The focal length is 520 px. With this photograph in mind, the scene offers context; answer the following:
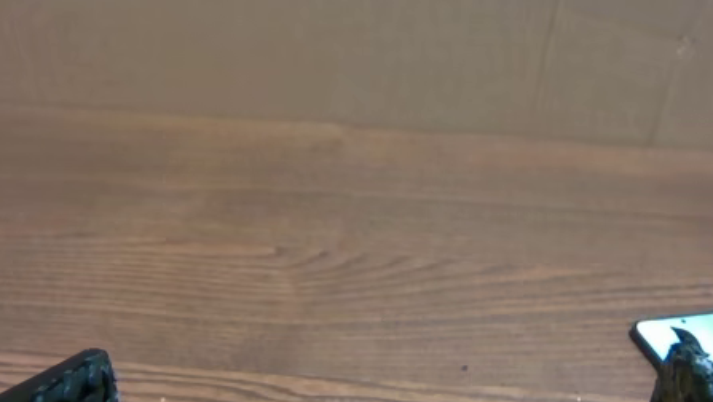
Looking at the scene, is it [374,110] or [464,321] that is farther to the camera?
[374,110]

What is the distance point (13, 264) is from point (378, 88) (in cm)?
39.4

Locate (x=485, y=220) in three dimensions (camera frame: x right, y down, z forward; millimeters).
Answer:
(113, 17, 451)

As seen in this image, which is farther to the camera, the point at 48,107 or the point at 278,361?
the point at 48,107

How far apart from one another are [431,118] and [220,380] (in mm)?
410

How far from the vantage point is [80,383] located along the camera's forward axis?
0.085 m

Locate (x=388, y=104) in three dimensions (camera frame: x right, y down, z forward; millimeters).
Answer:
(38, -114, 610)

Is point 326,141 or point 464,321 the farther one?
point 326,141

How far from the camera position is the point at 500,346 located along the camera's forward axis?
0.326 m

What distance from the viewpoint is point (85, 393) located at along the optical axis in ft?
0.284

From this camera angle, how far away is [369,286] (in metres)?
0.373

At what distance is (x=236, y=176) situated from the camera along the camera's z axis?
1.657 feet

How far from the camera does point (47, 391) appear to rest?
0.078 metres

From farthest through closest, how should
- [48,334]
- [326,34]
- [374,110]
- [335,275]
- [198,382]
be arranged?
[374,110]
[326,34]
[335,275]
[48,334]
[198,382]

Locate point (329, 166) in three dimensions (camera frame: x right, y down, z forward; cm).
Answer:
(-2.7, -3.5, 52.8)

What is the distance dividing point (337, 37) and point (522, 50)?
20.6 centimetres

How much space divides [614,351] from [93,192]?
0.441 metres

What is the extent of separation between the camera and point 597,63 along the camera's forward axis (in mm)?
568

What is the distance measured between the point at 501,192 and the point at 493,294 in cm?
15.4

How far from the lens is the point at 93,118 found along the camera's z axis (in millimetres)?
617

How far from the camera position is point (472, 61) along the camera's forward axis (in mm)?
579

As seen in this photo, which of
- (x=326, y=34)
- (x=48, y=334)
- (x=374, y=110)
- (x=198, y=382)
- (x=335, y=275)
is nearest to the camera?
(x=198, y=382)

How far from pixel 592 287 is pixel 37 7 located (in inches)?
25.25
